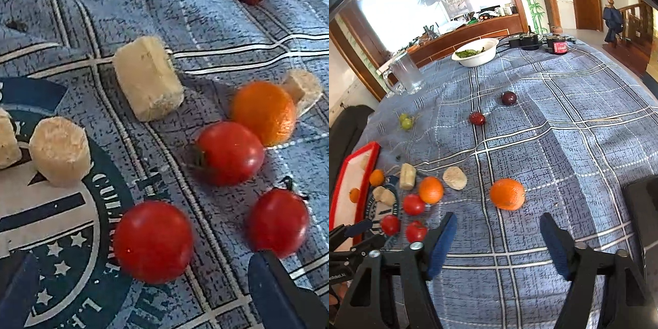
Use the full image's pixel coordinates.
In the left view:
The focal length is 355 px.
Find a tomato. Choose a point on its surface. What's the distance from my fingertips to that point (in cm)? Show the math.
Where the fingertips would meet: pixel (141, 253), depth ≈ 13.1 cm
Tomato: pixel (153, 242), depth ≈ 13.1 cm
Ahead = object depth - fingertip depth = 13.1 - 13.1 = 0.0 cm
Right of the fingertips ≈ 0.4 cm
Down from the fingertips ≈ -0.4 cm
Distance = √(ahead² + right² + down²) = √(0.0² + 0.4² + (-0.4)²) = 0.6 cm
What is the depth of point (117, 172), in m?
0.168
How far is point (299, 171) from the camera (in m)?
0.195
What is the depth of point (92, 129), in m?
0.173
